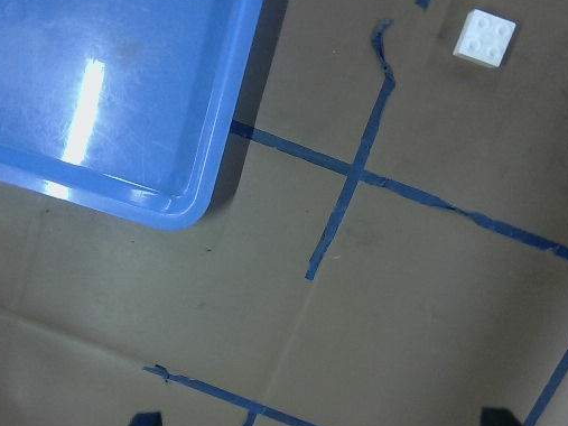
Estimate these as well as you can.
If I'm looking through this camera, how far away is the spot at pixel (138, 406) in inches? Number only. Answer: 19.3
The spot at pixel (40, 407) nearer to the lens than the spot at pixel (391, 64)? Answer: No
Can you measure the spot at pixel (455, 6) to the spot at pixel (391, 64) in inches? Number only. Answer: 2.5
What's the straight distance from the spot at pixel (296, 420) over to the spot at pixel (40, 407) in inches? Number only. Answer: 9.9
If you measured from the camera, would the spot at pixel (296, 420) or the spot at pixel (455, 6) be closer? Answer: spot at pixel (455, 6)
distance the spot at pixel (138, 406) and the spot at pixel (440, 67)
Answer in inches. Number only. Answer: 16.0
